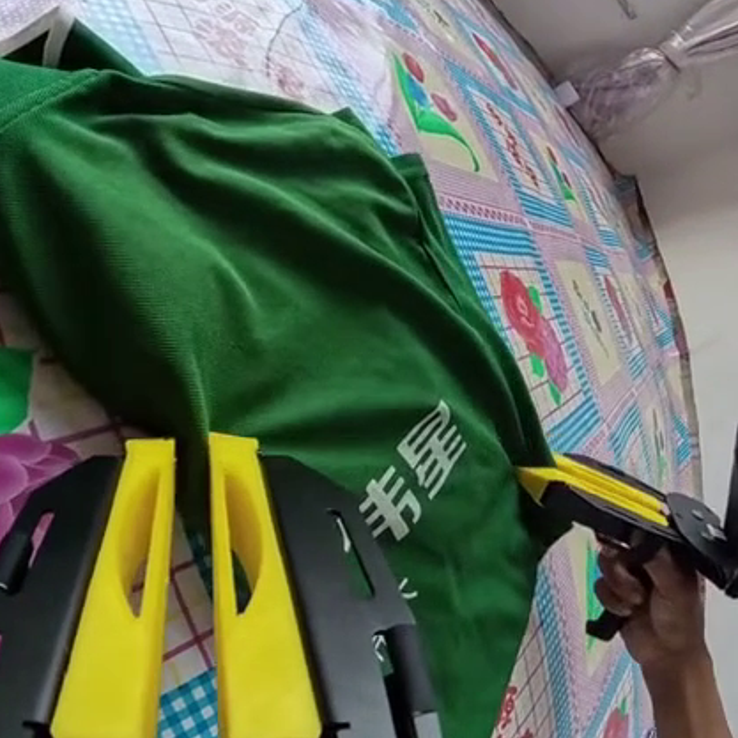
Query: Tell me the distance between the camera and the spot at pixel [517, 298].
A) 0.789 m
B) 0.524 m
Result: B)
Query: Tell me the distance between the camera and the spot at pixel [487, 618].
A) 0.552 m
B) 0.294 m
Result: B)
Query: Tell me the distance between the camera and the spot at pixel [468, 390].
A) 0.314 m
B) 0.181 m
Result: A)
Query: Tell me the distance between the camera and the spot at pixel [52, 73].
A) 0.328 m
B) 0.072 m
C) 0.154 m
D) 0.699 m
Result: C)
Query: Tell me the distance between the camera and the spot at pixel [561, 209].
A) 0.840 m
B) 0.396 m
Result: A)
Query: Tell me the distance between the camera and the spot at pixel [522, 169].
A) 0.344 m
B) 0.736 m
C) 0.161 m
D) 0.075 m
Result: B)
